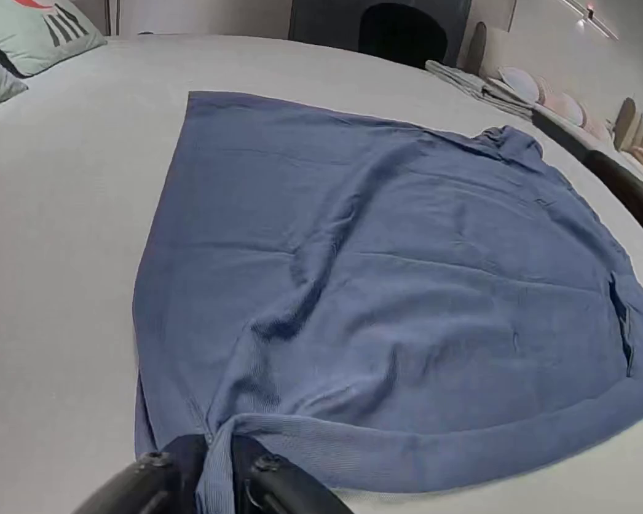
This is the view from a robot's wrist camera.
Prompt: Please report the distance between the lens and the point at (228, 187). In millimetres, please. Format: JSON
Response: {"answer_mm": 268}

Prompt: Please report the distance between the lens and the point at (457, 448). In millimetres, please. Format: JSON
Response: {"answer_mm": 151}

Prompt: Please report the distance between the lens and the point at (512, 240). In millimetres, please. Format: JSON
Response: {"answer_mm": 325}

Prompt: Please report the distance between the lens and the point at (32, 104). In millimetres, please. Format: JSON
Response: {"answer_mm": 369}

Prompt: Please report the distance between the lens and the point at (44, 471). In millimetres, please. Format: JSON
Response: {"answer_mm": 94}

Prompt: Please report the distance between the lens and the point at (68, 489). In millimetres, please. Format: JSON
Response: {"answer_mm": 94}

